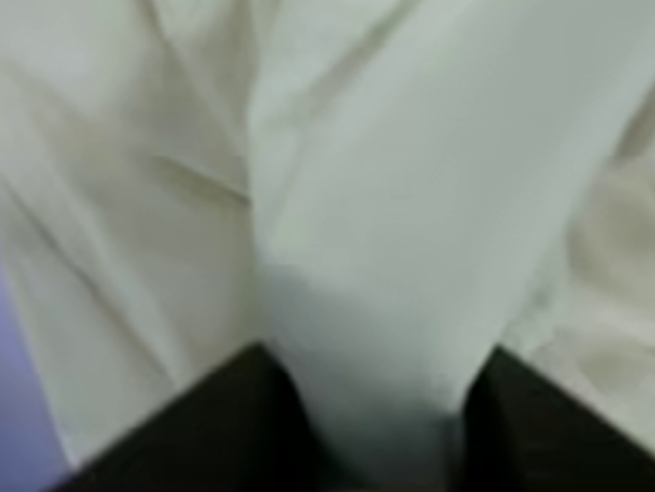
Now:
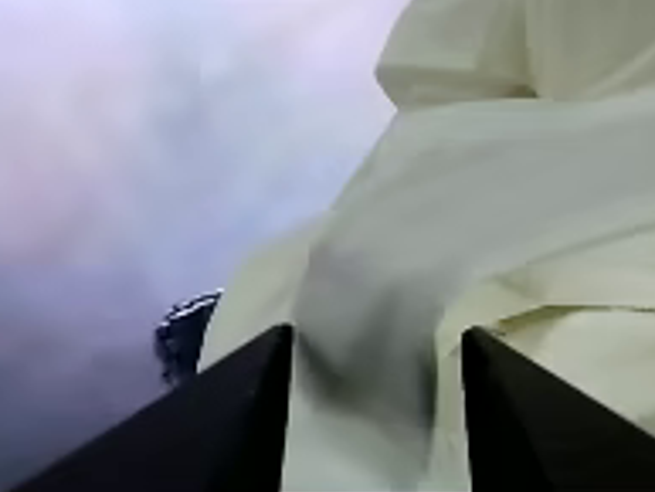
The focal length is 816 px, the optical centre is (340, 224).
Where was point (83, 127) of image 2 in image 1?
out of view
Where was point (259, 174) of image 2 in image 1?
out of view
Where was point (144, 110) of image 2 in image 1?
out of view
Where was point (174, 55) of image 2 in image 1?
out of view
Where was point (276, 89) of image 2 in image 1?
out of view
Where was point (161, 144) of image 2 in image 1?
out of view
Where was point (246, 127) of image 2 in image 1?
out of view
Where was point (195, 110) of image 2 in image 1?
out of view
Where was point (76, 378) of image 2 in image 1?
out of view
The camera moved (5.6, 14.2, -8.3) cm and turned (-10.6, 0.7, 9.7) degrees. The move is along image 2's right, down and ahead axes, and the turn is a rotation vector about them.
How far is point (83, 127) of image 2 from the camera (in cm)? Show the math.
In image 1: out of view, so can't triangulate
Estimated depth ≈ 33.7 cm
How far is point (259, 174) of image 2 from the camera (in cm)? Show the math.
In image 1: out of view, so can't triangulate
Estimated depth ≈ 35.4 cm
